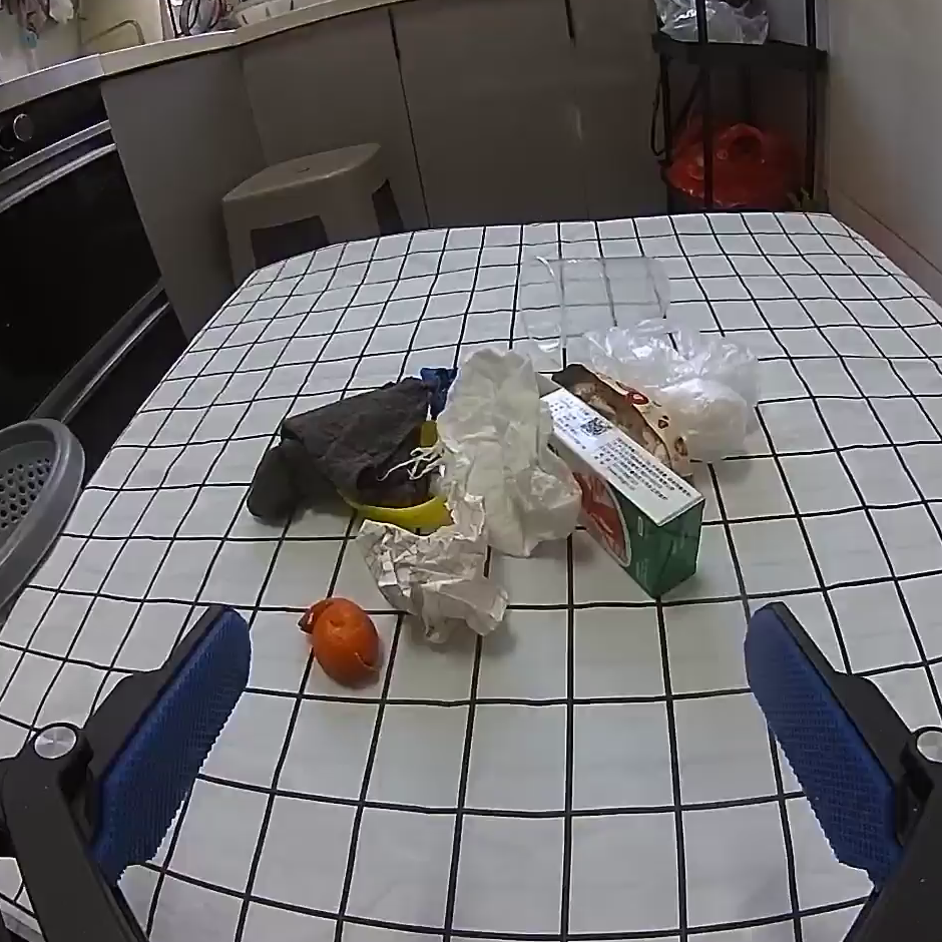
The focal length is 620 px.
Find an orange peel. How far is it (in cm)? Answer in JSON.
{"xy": [344, 641], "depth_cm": 24.3}
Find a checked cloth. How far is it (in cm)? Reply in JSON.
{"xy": [593, 772], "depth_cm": 20.4}
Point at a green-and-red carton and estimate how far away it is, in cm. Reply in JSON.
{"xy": [624, 502], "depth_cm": 24.7}
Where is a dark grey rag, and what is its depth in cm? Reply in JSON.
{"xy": [344, 441], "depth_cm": 31.7}
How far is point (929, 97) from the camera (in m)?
0.483
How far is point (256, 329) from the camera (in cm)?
54.1
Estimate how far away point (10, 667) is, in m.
0.262
